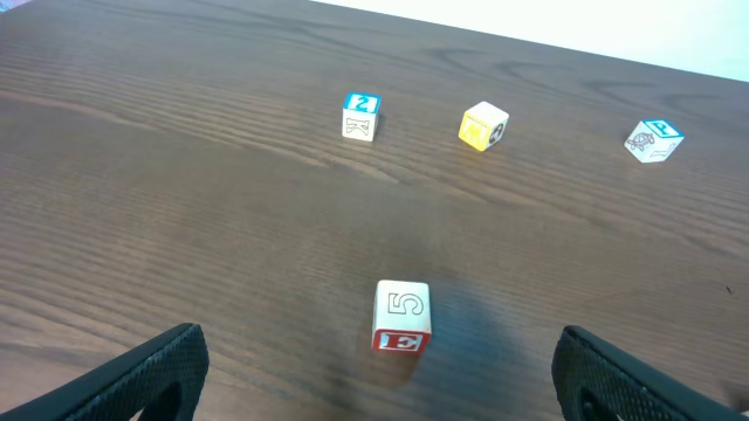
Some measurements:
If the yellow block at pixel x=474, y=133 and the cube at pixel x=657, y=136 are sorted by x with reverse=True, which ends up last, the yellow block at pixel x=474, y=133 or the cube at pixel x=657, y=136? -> the yellow block
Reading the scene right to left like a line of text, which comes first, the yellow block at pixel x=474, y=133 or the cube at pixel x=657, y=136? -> the cube
